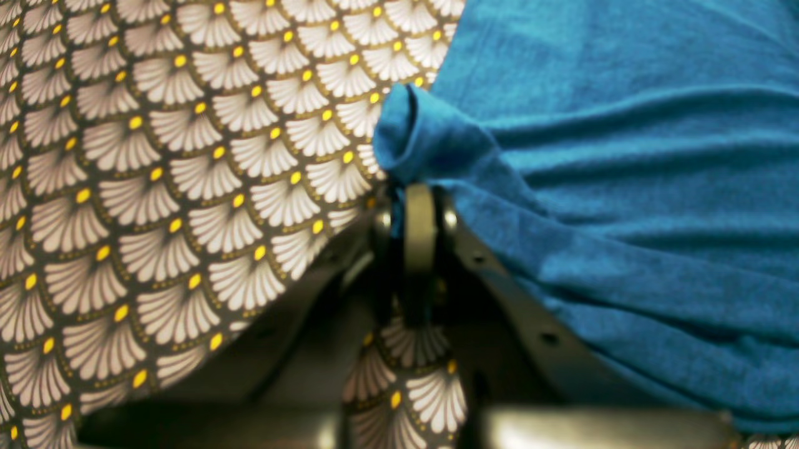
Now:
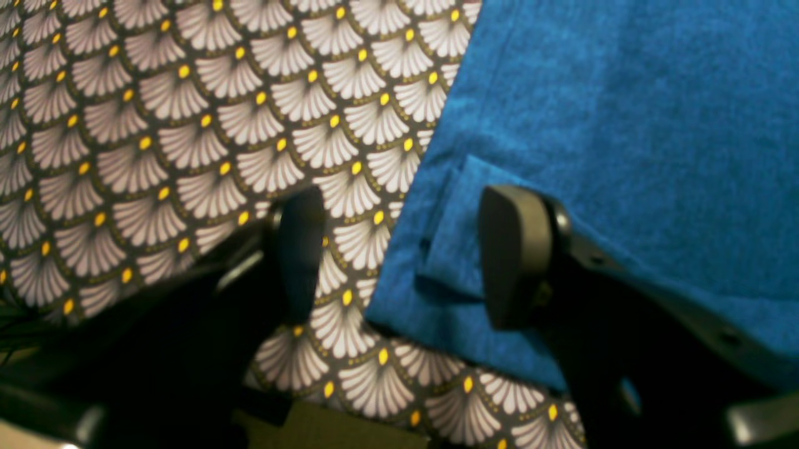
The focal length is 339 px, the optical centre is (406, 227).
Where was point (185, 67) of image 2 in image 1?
[31, 275]
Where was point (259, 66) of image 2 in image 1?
[129, 270]
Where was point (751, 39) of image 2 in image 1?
[680, 223]
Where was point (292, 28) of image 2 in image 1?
[177, 221]
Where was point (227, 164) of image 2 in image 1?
[66, 410]
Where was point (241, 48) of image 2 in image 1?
[109, 248]
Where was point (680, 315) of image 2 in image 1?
on the gripper
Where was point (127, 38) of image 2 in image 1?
out of view
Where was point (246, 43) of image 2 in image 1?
[117, 241]
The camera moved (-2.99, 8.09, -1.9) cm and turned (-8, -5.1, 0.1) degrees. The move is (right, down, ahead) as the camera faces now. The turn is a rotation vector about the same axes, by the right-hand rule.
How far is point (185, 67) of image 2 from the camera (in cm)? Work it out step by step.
Same point in image 1: (31, 275)
Lens distortion: too large to triangulate
Depth by eye ≈ 17.1 cm
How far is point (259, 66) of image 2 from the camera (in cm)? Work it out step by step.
Same point in image 1: (129, 270)
Lens distortion: small
Without the rotation = (129, 270) rotated by (8, 5.1, -0.1) degrees = (178, 222)
Shift in y = 222 − 66 = 156 px
Pixels from centre = 222 − 227 = -5 px
Depth = (focal length × move down − pixels from centre × move ahead) / shift = (339 × 8.09 − (-5) × (-1.9)) / 156 = (2742.51 − 9.5) / 156 = 2733.01 / 156 = 17.5 cm
